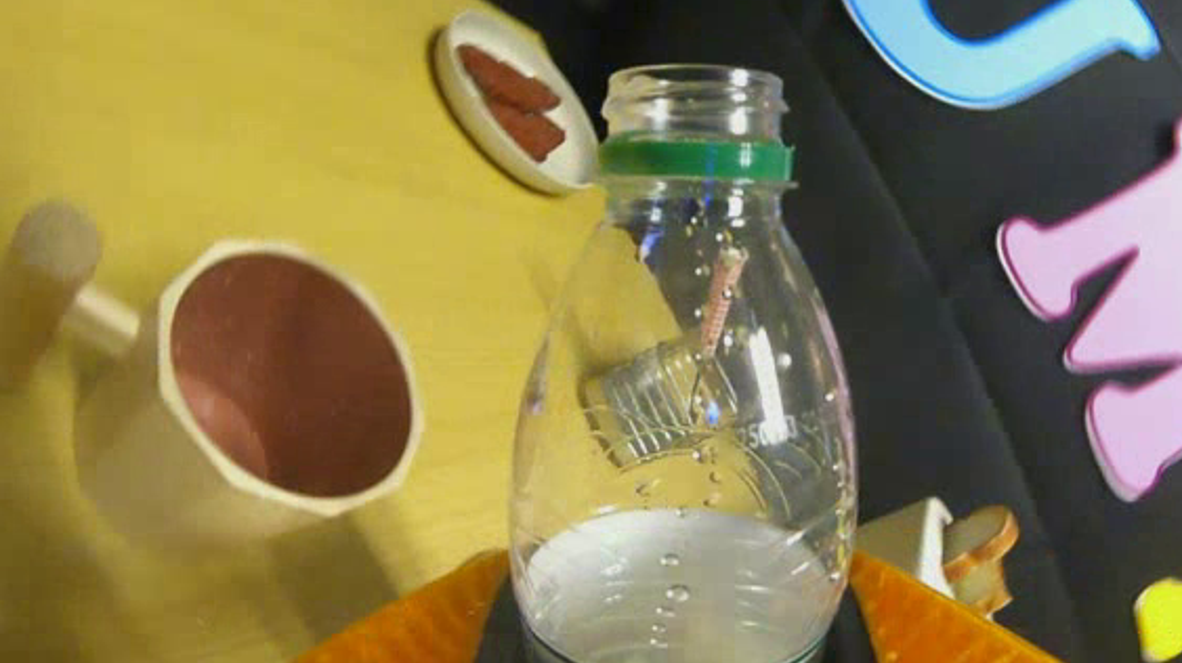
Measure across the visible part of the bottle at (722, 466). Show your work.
True span ≈ 5.4 cm
Opposite edges: (514, 458), (852, 472)
Span in the image = √((852 - 514)² + (472 - 458)²) = 338 px
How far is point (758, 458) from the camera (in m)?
0.096
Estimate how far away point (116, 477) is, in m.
0.169
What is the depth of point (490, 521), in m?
0.298
